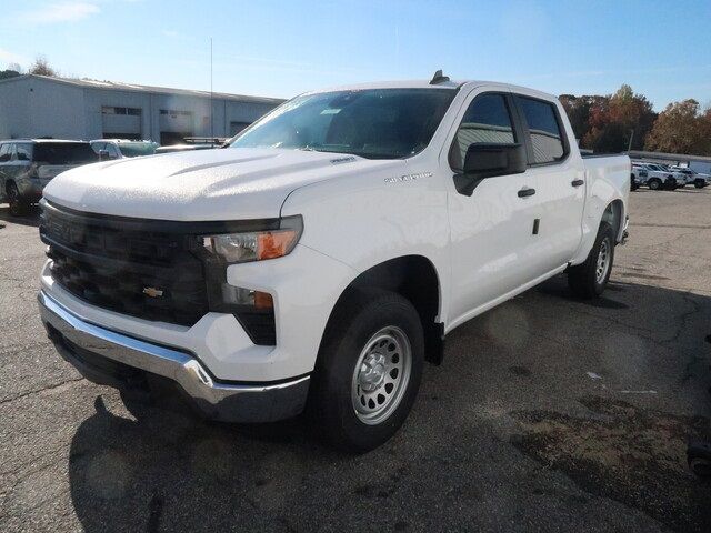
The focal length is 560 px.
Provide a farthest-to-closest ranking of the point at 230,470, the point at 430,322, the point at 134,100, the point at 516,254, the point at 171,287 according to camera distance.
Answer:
the point at 134,100
the point at 516,254
the point at 430,322
the point at 230,470
the point at 171,287

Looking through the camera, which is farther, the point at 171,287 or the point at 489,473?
the point at 489,473

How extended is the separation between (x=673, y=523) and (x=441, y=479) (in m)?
1.00

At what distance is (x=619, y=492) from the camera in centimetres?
261

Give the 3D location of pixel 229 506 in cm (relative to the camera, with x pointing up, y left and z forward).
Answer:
(-106, 55, 246)

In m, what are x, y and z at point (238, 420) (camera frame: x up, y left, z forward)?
(-0.63, 0.48, 2.29)

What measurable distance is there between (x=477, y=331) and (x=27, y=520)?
139 inches

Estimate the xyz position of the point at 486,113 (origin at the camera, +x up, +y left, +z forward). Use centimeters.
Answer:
(102, -87, 374)

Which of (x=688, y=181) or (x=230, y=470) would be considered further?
(x=688, y=181)

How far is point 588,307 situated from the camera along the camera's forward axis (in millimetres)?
5723

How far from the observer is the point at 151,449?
2.88m

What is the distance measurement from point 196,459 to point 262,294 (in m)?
1.12

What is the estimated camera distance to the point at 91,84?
127 feet

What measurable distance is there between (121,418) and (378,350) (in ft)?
5.05

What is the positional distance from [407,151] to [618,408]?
207 centimetres

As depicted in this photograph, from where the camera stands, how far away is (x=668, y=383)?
3885 millimetres

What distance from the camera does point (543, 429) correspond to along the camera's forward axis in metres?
3.19

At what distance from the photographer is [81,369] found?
2664mm

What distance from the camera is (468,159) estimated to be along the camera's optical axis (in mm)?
3072

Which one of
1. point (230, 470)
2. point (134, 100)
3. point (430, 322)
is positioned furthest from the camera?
point (134, 100)

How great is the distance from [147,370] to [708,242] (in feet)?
38.6

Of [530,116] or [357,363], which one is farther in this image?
[530,116]

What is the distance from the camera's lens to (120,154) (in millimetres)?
15656
